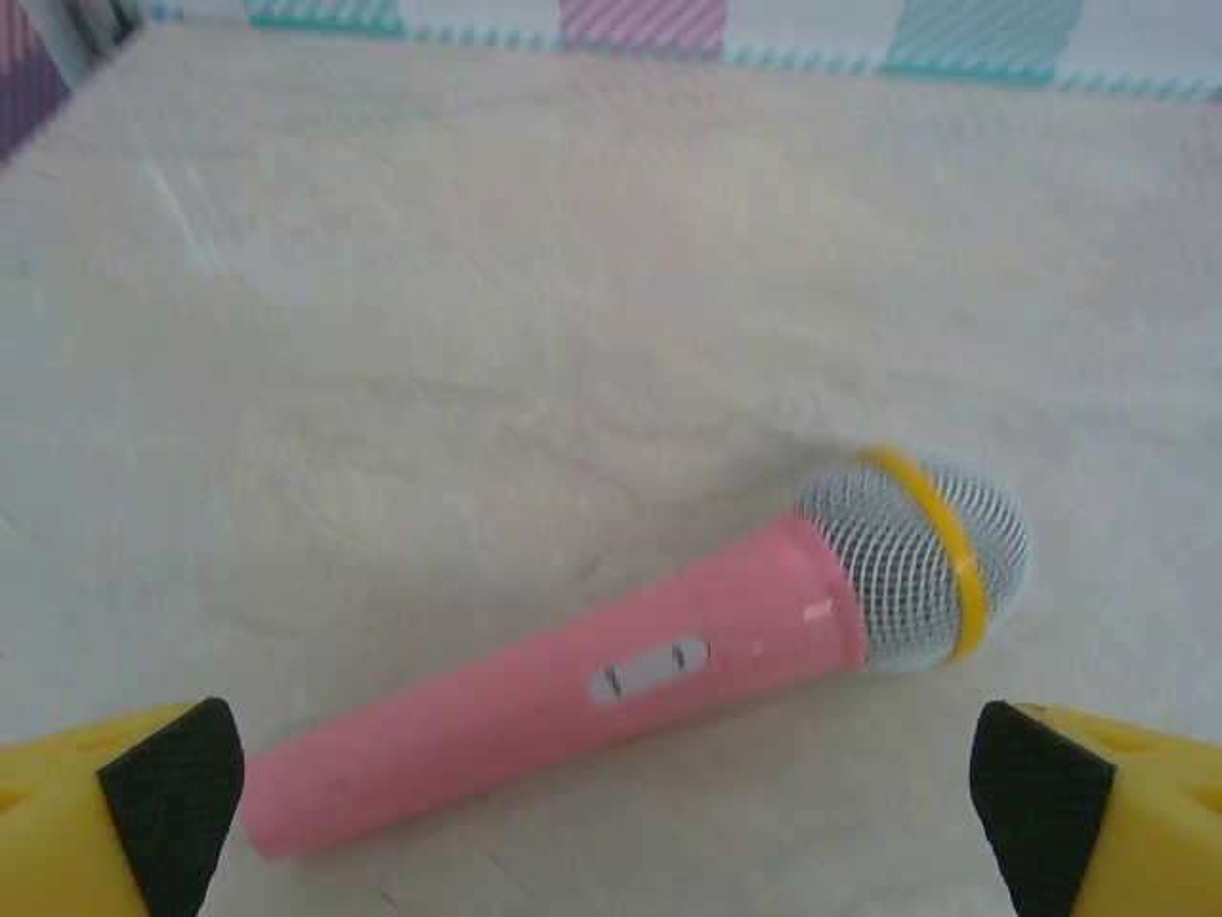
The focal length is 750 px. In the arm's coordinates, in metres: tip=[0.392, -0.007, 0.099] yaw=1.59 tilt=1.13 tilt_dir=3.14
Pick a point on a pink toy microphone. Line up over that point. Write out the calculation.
Pink toy microphone: at (571, 688)
Spot straight below the gripper: (587, 872)
Offset right in the image ~ -0.003 m
Offset up in the image ~ 0.029 m
Image right, in the arm's axes = (cos(yaw), sin(yaw)) = (cos(1.59), sin(1.59)) = (-0.019, 1.000)
Image up, in the arm's axes = (-sin(yaw), cos(yaw)) = (-1.000, -0.019)
Move = offset right * image right + offset up * image up = -0.003 * (-0.019, 1.000) + 0.029 * (-1.000, -0.019) = (-0.029, -0.004) m
Target = tip + move = (0.392, -0.007) + (-0.029, -0.004) = (0.363, -0.011) m
Distance to move = sqrt((-0.029)**2 + (-0.004)**2) = 0.029 m
Lined up before moving (within 0.02 m)? 0.029 >= 0.02, so no
